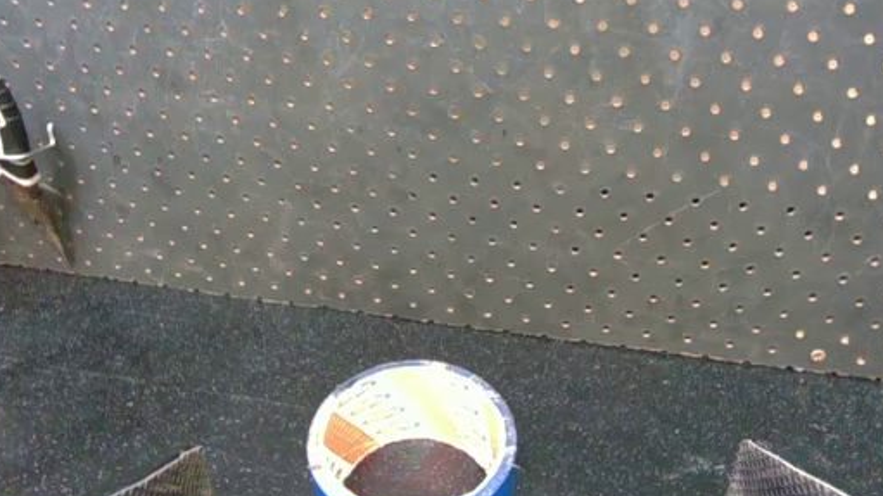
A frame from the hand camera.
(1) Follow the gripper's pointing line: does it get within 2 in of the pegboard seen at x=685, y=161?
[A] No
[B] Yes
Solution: [A] No
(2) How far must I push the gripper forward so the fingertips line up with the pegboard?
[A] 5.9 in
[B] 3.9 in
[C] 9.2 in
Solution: [C] 9.2 in
